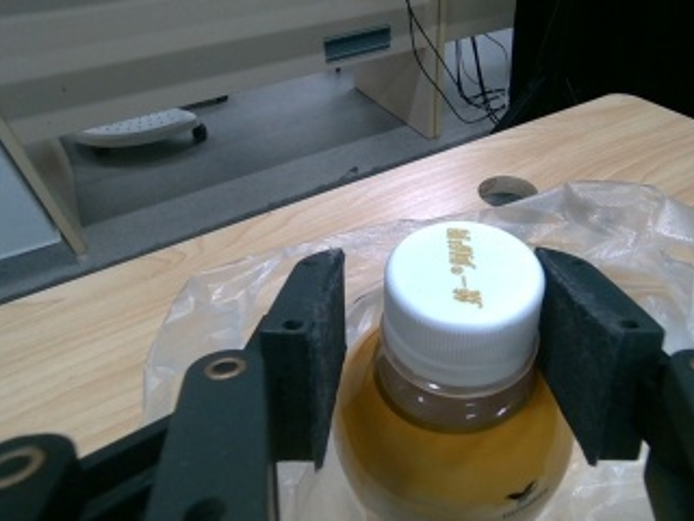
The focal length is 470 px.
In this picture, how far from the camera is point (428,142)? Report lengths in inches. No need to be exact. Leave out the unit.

65

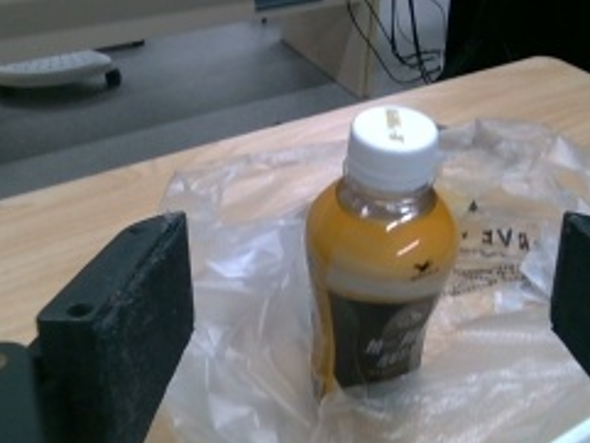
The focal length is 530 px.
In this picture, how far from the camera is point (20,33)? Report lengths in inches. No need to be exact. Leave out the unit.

49

